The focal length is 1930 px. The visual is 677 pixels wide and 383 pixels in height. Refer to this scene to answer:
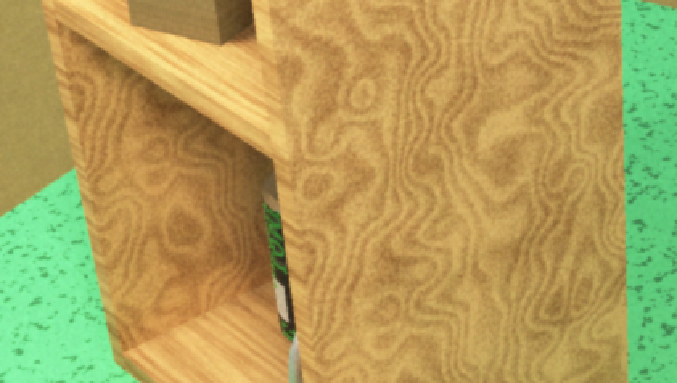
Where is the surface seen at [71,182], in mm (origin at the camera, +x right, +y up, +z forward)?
(-203, 7, 1476)

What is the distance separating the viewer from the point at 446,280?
3.473 feet

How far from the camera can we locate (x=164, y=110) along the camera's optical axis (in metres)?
1.20

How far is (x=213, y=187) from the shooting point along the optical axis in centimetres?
124.9

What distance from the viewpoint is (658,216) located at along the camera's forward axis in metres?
1.36

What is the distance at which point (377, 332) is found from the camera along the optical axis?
3.416 ft

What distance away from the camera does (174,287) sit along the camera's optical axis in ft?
4.14

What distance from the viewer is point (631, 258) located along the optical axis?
1317mm

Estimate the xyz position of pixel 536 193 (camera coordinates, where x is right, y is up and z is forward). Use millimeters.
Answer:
(111, -1, 1076)

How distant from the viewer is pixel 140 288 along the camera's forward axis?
1.25 metres

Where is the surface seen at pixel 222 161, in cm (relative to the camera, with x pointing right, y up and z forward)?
(-7.4, 1.9, 124.6)

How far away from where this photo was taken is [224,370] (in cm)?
123.0
